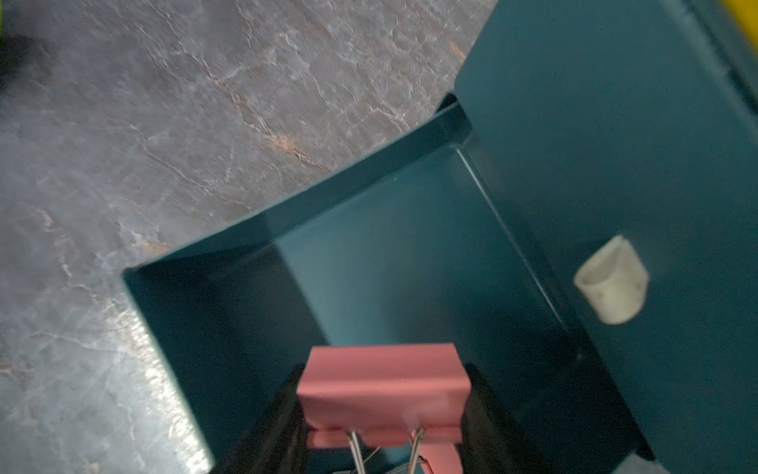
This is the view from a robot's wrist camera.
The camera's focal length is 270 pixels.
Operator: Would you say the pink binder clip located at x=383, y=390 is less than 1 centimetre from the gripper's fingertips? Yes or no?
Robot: no
